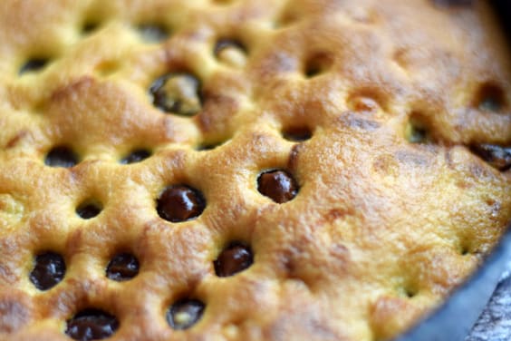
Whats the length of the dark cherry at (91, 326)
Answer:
0.7 in
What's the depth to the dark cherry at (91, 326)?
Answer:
15.0 in
